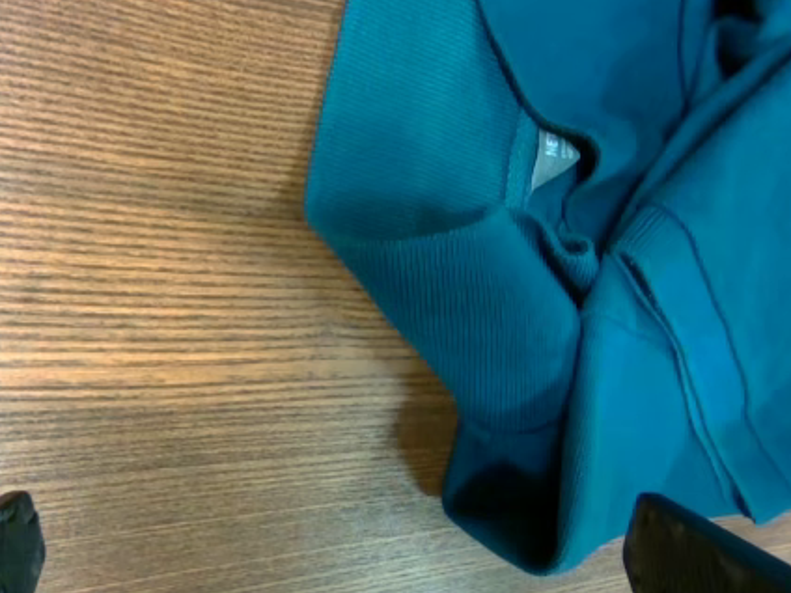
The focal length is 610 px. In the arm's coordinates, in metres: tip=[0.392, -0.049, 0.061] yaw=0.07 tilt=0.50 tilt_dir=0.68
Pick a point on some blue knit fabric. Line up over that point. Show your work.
Blue knit fabric: pixel (663, 314)
Spot straight below the gripper: (220, 389)
Offset right in the image ≈ 0.150 m
Offset up in the image ≈ 0.013 m
Image right, in the arm's axes = (cos(yaw), sin(yaw)) = (cos(0.07), sin(0.07)) = (0.998, 0.070)
Image up, in the arm's axes = (-sin(yaw), cos(yaw)) = (-0.070, 0.998)
Move = offset right × image right + offset up × image up = 0.150 × (0.998, 0.070) + 0.013 × (-0.070, 0.998) = (0.149, 0.023) m
Target = tip + move = (0.392, -0.049) + (0.149, 0.023) = (0.541, -0.026) m
Length of the move = √(0.149² + 0.023²) = 0.151 m
Lined up before moving (within 0.02 m)? 0.151 ≥ 0.02, so no
